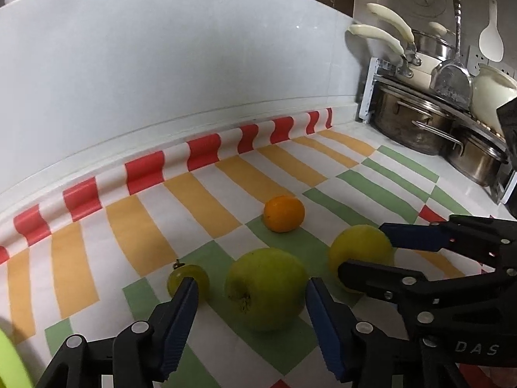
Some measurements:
Tell me how far into the scene the orange sits, measured from the camera. Report lengths in mm.

~194 mm

Estimate, in the real 3D scene, the distance from the orange @ (x=284, y=214) to the green apple @ (x=265, y=289). Report lengths in mm.

~91 mm

narrower than 20 mm, the orange? True or false?

false

Range to the green apple, in mm?

~115 mm

